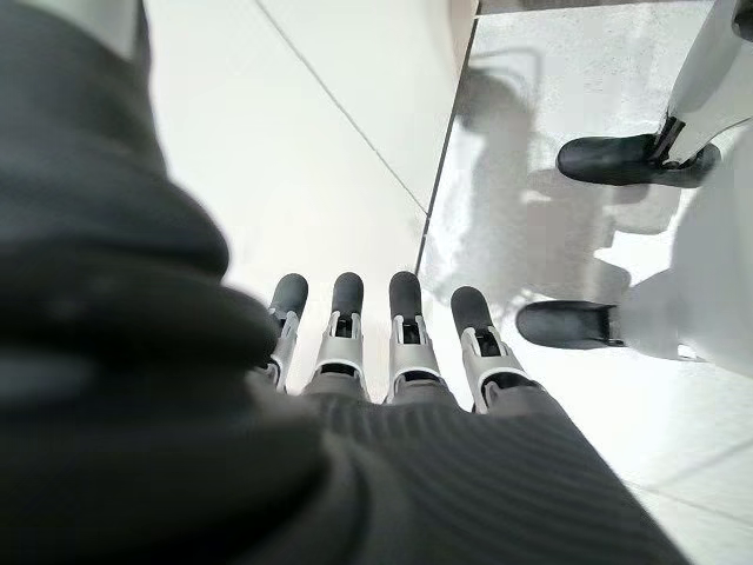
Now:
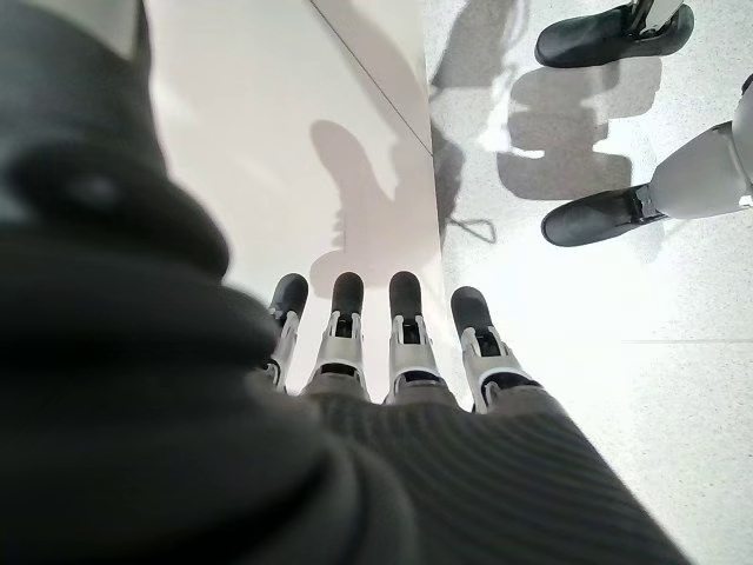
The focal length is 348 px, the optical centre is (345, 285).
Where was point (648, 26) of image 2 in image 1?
[672, 158]
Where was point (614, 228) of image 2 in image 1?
[583, 341]
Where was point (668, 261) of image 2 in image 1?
[633, 392]
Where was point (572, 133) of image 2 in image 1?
[571, 237]
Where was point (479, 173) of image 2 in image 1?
[474, 246]
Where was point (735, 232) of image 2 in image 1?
[710, 385]
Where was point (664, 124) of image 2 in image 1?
[665, 254]
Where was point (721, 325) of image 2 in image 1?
[671, 477]
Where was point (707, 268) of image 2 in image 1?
[671, 413]
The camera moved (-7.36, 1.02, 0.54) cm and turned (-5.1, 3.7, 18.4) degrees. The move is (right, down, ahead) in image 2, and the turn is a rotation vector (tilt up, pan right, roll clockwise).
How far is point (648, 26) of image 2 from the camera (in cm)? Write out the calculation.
Match in image 1: (672, 158)
Lens distortion: too large to triangulate
Depth by eye ≈ 39.6 cm
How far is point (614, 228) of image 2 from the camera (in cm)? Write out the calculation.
Match in image 1: (583, 341)
Lens distortion: small
Corrected for the turn = (583, 341) rotated by (5.1, -3.7, -18.4) degrees = (552, 238)
Parallax in x = 552 − 614 = -62 px
Pixels from centre = 552 − 345 = 207 px
Depth = (focal length × move right − pixels from centre × move ahead) ÷ parallax = (348 × (-7.36) − 207 × 0.54) ÷ (-62) = (-2561.28 − 111.78) ÷ (-62) = -2673.06 ÷ (-62) = 43.1 cm
